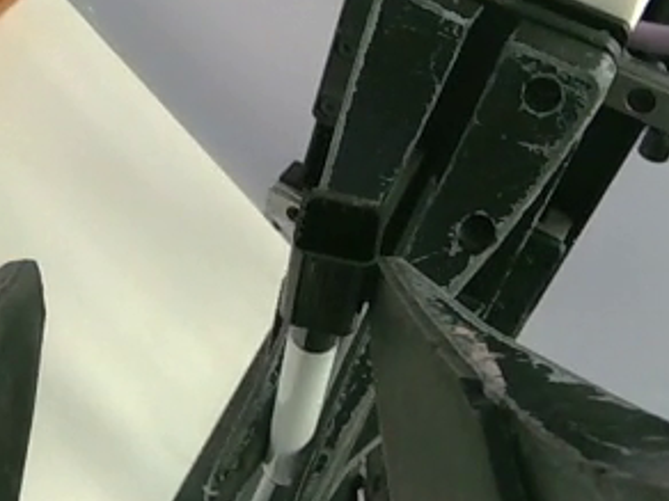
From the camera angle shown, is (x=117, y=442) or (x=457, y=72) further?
(x=117, y=442)

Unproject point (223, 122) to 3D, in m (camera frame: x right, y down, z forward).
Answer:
(-0.096, -0.111, 0.763)

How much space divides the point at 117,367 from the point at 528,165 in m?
0.372

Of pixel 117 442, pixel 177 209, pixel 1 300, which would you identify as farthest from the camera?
pixel 177 209

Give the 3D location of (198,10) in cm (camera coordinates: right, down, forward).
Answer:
(-11.3, -19.9, 72.0)

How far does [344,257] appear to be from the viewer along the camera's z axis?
0.140 meters

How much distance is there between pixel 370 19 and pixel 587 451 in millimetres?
134

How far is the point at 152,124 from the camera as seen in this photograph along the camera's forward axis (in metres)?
0.665

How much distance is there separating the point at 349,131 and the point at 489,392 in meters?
0.115

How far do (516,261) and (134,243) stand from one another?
0.394m

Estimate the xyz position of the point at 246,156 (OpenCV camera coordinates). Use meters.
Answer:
(-0.077, -0.083, 0.774)

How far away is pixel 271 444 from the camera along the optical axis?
0.197 metres

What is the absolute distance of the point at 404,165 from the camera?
19.9 cm

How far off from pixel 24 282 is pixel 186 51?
0.640 m

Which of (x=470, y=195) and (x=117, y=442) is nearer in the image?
(x=470, y=195)

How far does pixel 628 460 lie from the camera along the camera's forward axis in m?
0.073

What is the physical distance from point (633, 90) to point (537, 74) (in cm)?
2.7

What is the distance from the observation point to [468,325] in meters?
0.114

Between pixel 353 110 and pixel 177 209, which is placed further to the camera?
pixel 177 209

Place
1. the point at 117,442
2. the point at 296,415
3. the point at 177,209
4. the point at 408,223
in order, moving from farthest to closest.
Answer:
the point at 177,209 > the point at 117,442 > the point at 408,223 > the point at 296,415

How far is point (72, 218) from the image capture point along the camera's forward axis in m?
0.545

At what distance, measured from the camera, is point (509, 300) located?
233 millimetres

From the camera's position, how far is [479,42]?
19.4 cm
